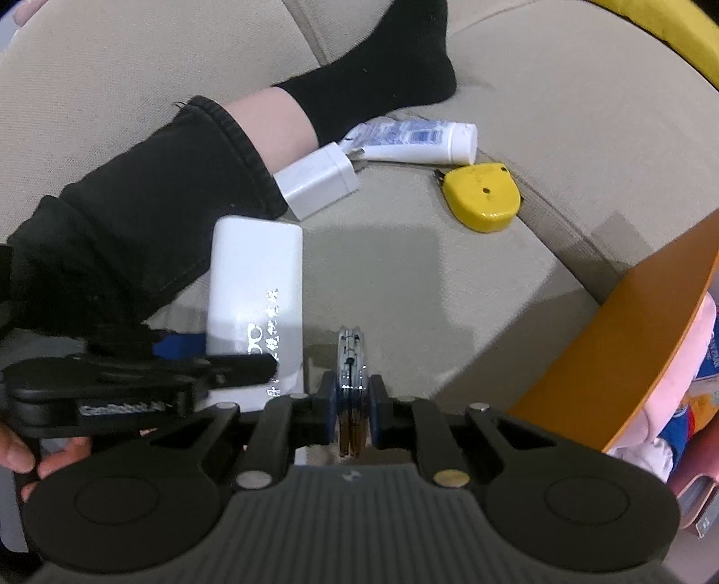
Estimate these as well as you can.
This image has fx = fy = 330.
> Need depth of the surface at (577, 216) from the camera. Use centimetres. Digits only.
20.0
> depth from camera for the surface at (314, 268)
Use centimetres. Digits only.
23.2
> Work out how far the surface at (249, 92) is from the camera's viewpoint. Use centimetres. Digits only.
25.0
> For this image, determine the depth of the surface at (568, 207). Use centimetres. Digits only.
20.3
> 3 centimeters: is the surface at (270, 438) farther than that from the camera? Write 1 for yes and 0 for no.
1
